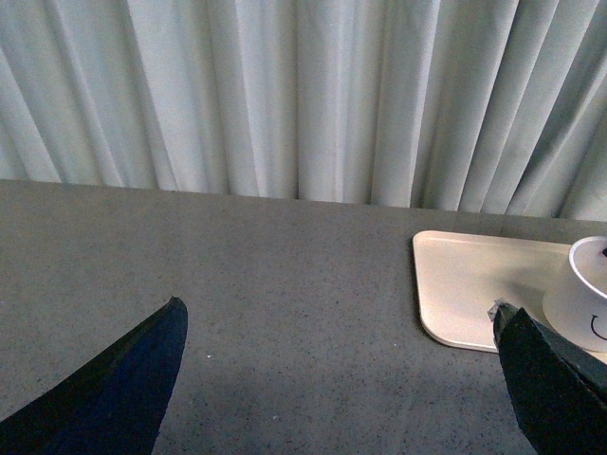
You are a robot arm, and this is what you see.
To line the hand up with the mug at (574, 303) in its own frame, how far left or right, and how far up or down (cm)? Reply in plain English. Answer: Aligning the claw with the mug at (574, 303) in the gripper frame takes 25.4 cm to the right and 17.1 cm down.
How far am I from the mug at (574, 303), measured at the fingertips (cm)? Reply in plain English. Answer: Measured from the fingertips, the mug at (574, 303) is 36.7 cm away.
